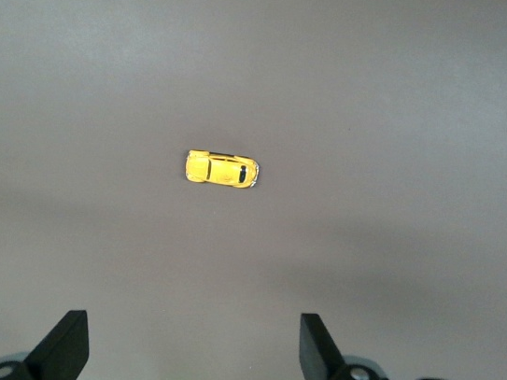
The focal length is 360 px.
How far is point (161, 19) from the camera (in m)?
0.523
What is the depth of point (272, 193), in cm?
56.4
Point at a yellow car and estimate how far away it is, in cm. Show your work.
Location: (233, 171)
Endpoints: (185, 164), (257, 174)
Apparent size = sqrt((257 - 185)^2 + (174 - 164)^2) = 73 px
Actual size ≈ 10.7 cm
Depth = focal length * actual size / apparent size = 360 * 10.7 / 73 = 52.8 cm
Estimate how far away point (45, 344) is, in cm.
12.0
